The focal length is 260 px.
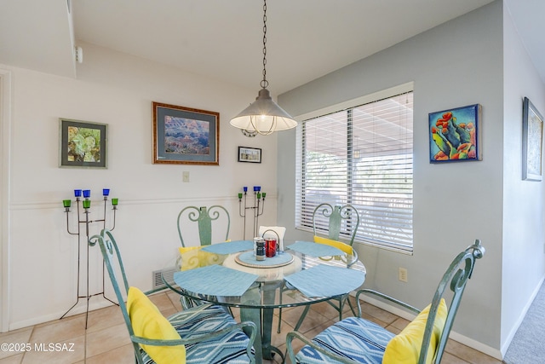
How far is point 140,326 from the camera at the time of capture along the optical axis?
3.12 feet

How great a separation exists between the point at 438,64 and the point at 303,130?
1665mm

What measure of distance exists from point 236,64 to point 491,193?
8.31 ft

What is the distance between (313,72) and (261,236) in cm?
205

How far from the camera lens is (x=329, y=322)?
2207 millimetres

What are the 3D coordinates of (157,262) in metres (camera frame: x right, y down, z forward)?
(-1.23, 0.85, 2.76)

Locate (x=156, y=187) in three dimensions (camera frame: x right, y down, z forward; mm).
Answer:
(-1231, 54, 2742)

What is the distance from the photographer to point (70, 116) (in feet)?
7.54

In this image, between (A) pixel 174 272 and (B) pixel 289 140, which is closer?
(A) pixel 174 272

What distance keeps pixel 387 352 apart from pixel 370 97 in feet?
7.50

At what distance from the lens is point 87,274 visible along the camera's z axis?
7.79 feet

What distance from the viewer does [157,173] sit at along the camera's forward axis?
275 cm

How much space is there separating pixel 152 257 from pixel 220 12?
238cm

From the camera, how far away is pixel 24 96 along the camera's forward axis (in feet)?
6.93

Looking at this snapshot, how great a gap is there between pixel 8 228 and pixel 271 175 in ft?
8.81

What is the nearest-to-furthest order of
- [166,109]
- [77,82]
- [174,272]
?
[174,272]
[77,82]
[166,109]

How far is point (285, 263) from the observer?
62.8 inches

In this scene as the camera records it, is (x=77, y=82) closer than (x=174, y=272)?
No

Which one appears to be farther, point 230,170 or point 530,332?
point 230,170

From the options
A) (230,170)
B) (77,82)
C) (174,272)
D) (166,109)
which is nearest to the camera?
(174,272)

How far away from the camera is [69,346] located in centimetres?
190

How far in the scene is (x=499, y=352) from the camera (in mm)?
1769

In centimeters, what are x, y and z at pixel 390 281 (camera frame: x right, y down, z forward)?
(109, 92, 240)
